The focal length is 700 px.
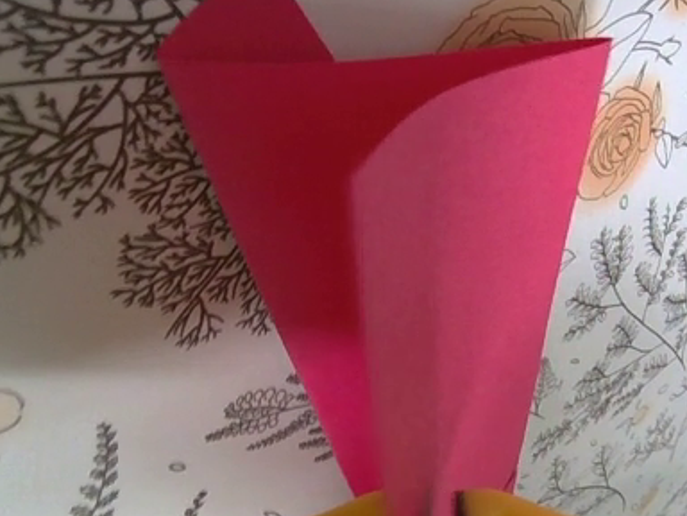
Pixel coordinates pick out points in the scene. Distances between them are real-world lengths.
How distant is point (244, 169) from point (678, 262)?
0.528ft

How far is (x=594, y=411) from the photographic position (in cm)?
21.8

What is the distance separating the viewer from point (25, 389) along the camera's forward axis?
0.096 meters

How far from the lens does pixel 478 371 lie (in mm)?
130

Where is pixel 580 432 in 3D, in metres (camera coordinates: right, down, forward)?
(0.078, 0.057, 0.220)

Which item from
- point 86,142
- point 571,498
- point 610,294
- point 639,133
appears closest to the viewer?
point 86,142

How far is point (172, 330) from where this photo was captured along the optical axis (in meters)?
0.105

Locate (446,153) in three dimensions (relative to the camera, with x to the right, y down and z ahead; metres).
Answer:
(0.015, -0.015, 0.099)

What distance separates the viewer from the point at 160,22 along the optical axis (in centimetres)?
8.2

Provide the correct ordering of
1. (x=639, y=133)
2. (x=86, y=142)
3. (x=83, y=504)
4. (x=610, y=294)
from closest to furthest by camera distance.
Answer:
1. (x=86, y=142)
2. (x=83, y=504)
3. (x=639, y=133)
4. (x=610, y=294)

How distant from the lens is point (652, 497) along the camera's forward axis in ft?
1.041

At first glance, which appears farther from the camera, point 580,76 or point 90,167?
point 580,76

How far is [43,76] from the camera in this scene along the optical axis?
0.078 meters

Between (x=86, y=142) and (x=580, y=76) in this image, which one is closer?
(x=86, y=142)

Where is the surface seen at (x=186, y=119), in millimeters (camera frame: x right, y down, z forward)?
(-19, -17, 87)

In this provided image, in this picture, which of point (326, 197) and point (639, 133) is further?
point (639, 133)

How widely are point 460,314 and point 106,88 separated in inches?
2.63

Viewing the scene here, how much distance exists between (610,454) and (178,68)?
0.225 metres

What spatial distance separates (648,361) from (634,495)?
10.3cm

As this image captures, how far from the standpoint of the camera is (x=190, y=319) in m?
0.106

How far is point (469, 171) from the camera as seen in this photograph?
10.5 centimetres
